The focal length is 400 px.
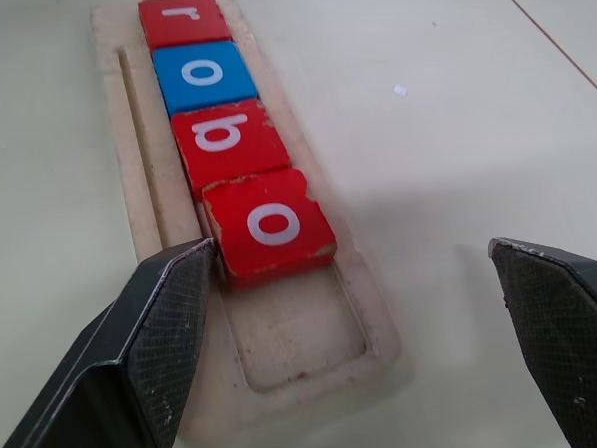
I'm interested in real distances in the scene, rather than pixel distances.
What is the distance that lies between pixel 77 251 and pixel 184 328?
0.048 m

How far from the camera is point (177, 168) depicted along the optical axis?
0.121 m

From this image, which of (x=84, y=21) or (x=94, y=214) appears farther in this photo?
(x=84, y=21)

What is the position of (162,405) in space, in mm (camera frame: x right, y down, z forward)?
(-23, 31, 66)

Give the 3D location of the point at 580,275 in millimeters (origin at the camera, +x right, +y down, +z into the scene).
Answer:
(50, 9, 71)

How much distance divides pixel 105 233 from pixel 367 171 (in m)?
0.082

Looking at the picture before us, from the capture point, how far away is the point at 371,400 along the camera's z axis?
95 millimetres

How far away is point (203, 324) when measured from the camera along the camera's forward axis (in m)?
0.095

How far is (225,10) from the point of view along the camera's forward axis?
0.167 metres

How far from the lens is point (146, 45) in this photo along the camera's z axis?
0.489ft

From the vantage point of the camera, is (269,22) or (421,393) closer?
(421,393)

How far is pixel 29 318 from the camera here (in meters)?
0.095

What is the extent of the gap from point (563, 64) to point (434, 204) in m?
0.118

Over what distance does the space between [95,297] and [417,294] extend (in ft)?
0.280

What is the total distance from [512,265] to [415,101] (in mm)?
82

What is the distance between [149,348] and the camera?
63mm

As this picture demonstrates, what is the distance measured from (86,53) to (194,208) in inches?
3.29

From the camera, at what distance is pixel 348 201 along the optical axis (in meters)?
0.122

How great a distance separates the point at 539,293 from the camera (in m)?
0.082

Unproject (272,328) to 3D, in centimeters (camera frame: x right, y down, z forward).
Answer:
(-0.7, 2.7, 10.0)
